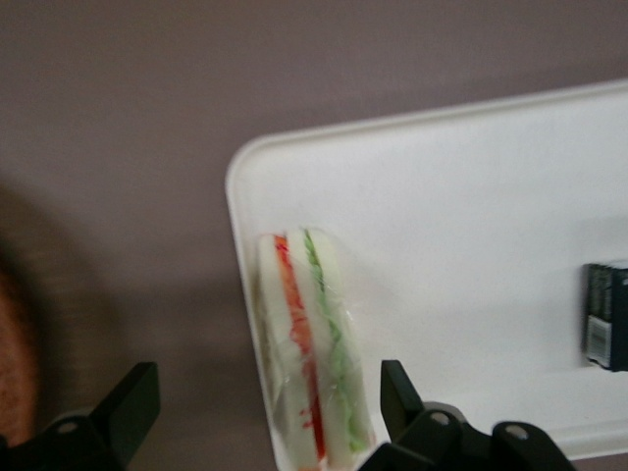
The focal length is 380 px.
Locate the tray with one point. -> (471, 227)
How far back from the lens is the sandwich (inches)? Number only. -> 9.0
